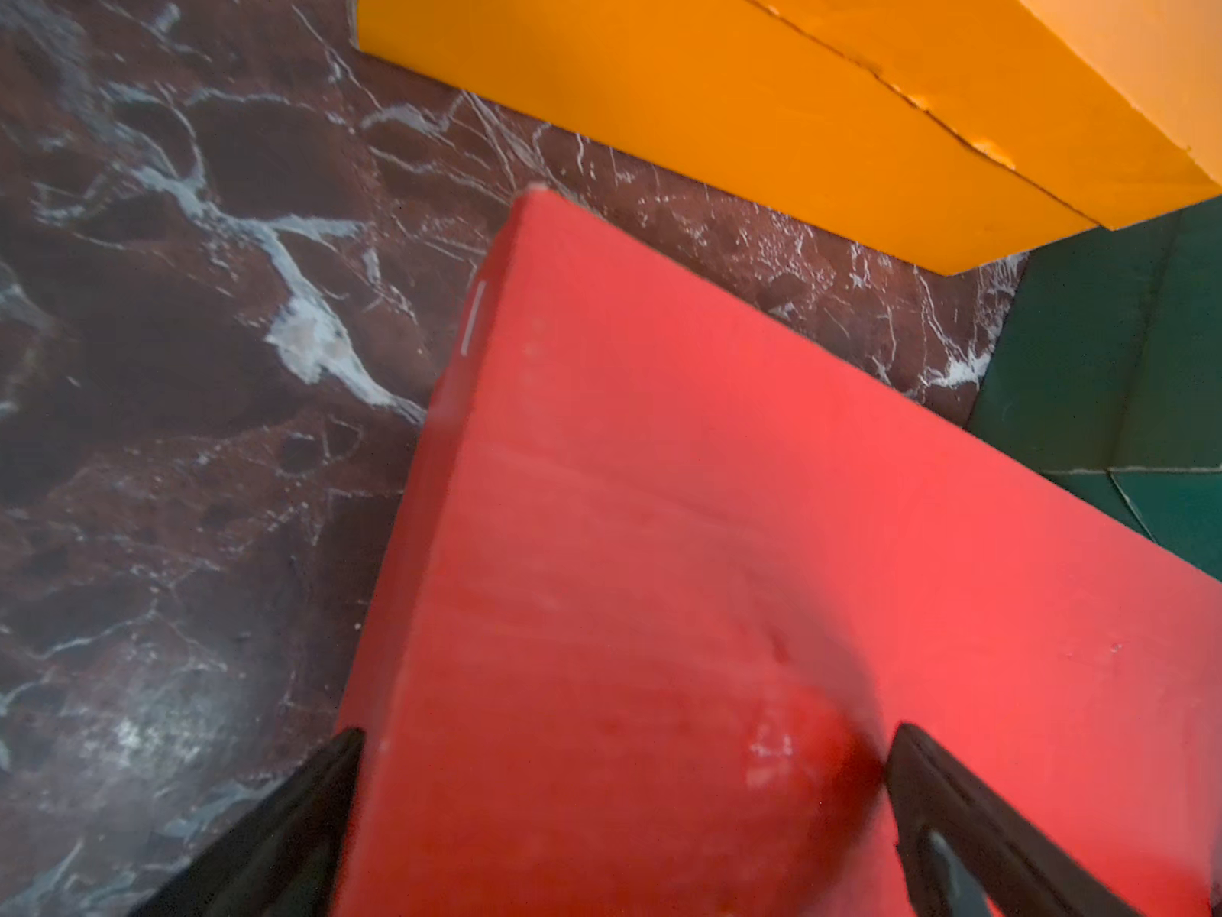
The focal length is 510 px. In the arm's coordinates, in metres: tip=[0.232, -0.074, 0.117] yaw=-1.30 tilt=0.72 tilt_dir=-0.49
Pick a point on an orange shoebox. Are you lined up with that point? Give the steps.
Orange shoebox: at (952, 131)
Where the gripper would land if it went straight down: (629, 747)
Offset right in the picture ≈ 0.152 m
Offset up in the picture ≈ 0.165 m
Picture right, in the arm's axes = (cos(yaw), sin(yaw)) = (cos(-1.30), sin(-1.30)) = (0.267, -0.964)
Picture up, in the arm's axes = (-sin(yaw), cos(yaw)) = (0.964, 0.267)
Move = offset right × picture right + offset up × picture up = 0.152 × (0.267, -0.964) + 0.165 × (0.964, 0.267) = (0.200, -0.102) m
Target = tip + move = (0.232, -0.074) + (0.200, -0.102) = (0.432, -0.176) m
Distance to move = √(0.200² + (-0.102)²) = 0.225 m
Lined up (within 0.02 m)? 0.225 ≥ 0.02, so no
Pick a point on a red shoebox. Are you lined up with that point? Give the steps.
Red shoebox: at (713, 565)
Where the gripper would land if it went straight down: (629, 747)
Offset right in the picture ≈ 0.009 m
Offset up in the picture ≈ 0.032 m
Picture right, in the arm's axes = (cos(yaw), sin(yaw)) = (cos(-1.30), sin(-1.30)) = (0.267, -0.964)
Picture up, in the arm's axes = (-sin(yaw), cos(yaw)) = (0.964, 0.267)
Move = offset right × picture right + offset up × picture up = 0.009 × (0.267, -0.964) + 0.032 × (0.964, 0.267) = (0.033, 0.000) m
Target = tip + move = (0.232, -0.074) + (0.033, 0.000) = (0.265, -0.074) m
Distance to move = √(0.033² + 0.000²) = 0.033 m
Lined up (within 0.02 m)? 0.033 ≥ 0.02, so no
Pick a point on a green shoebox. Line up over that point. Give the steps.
Green shoebox: at (1171, 387)
Where the gripper would land if it went straight down: (629, 747)
Offset right in the picture ≈ 0.297 m
Offset up in the picture ≈ 0.084 m
Picture right, in the arm's axes = (cos(yaw), sin(yaw)) = (cos(-1.30), sin(-1.30)) = (0.267, -0.964)
Picture up, in the arm's axes = (-sin(yaw), cos(yaw)) = (0.964, 0.267)
Move = offset right × picture right + offset up × picture up = 0.297 × (0.267, -0.964) + 0.084 × (0.964, 0.267) = (0.160, -0.264) m
Target = tip + move = (0.232, -0.074) + (0.160, -0.264) = (0.392, -0.338) m
Distance to move = √(0.160² + (-0.264)²) = 0.309 m
Lined up to begin with (within 0.02 m)? 0.309 ≥ 0.02, so no
